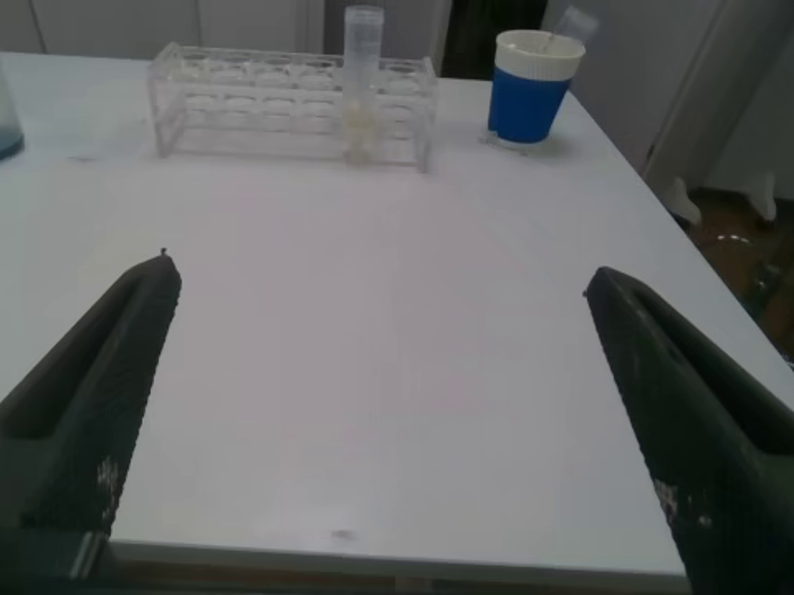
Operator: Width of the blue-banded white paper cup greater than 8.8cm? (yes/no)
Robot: no
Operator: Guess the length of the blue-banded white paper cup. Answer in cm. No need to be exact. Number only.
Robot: 10
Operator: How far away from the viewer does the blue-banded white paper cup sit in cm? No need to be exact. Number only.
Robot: 45
